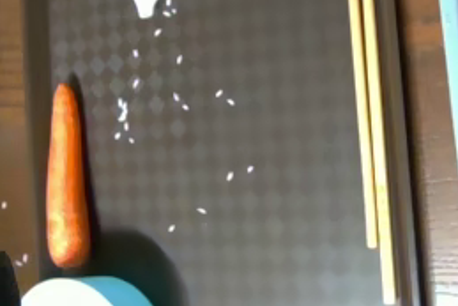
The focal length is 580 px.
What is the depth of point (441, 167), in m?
0.343
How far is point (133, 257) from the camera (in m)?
0.423
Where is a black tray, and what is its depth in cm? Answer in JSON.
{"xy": [257, 269], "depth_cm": 38.5}
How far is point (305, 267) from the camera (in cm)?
37.2
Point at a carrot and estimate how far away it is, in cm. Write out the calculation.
Pixel: (68, 214)
Edge pixels: (68, 85), (68, 266)
Apparent size = 266 - 85 = 181 px
Physical size: about 13.4 cm
Depth = focal length * physical size / apparent size = 580 * 13.4 / 181 = 42.9 cm
